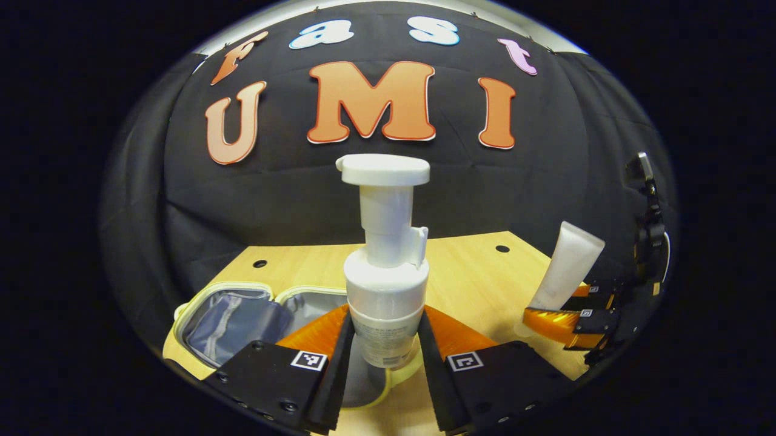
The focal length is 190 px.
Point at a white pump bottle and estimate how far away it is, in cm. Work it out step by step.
Location: (386, 267)
Endpoints: (345, 260), (426, 260)
Size in pixels = 426 - 345 = 81 px
Actual size ≈ 4.3 cm
Distance = focal length · actual size / size in pixels = 190 · 4.3 / 81 = 10.1 cm
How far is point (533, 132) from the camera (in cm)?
50.1
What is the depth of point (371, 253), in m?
0.094
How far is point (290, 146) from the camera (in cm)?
49.7
